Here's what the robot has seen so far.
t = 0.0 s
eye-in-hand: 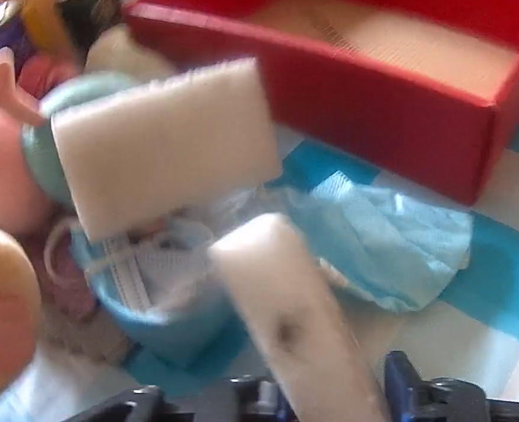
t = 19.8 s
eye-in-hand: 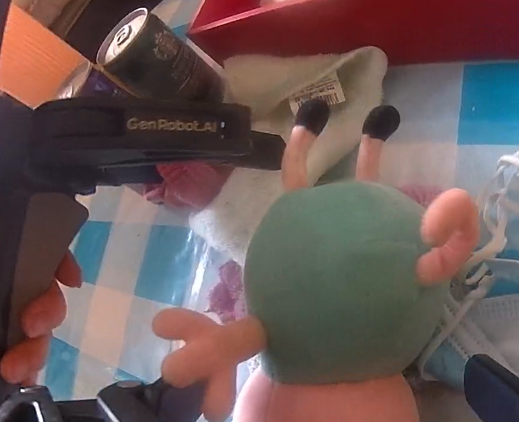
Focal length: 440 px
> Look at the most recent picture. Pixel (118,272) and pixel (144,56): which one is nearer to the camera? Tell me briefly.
Pixel (144,56) is the nearer one.
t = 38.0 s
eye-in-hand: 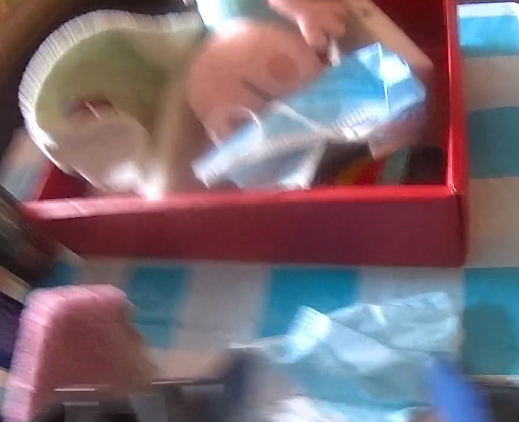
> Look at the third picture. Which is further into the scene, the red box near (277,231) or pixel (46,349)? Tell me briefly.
I'd go with the red box near (277,231).
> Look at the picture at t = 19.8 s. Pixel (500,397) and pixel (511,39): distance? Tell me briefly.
About 19.1 centimetres, straight-line.
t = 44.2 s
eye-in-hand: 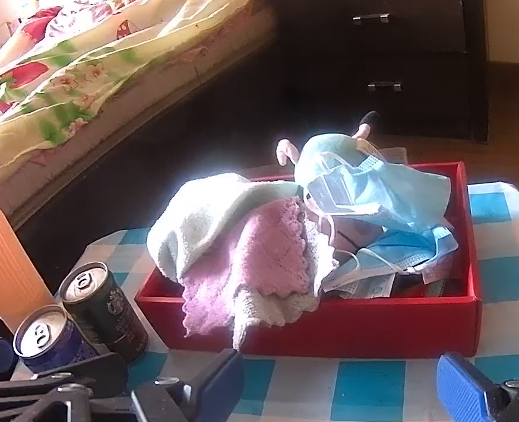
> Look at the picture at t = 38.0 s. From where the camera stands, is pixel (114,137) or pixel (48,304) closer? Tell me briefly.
It's pixel (48,304).
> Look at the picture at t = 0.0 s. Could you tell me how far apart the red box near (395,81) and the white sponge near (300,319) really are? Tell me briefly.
My estimate is 13.1 centimetres.
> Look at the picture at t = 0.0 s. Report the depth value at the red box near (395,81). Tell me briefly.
Somewhere near 18.7 centimetres.
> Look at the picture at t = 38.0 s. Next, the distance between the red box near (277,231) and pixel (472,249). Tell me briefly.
Around 10.0 centimetres, point to point.
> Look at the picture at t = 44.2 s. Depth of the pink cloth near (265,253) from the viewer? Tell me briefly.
32.6 centimetres, roughly.
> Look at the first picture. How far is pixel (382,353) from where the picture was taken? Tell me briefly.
The camera is 17.6 centimetres from pixel (382,353).
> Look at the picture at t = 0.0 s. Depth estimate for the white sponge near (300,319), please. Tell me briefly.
9.9 centimetres, roughly.
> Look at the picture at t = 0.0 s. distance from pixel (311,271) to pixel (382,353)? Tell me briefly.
It comes to 9.5 centimetres.
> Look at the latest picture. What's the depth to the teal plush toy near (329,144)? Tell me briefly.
Estimated at 38.3 centimetres.
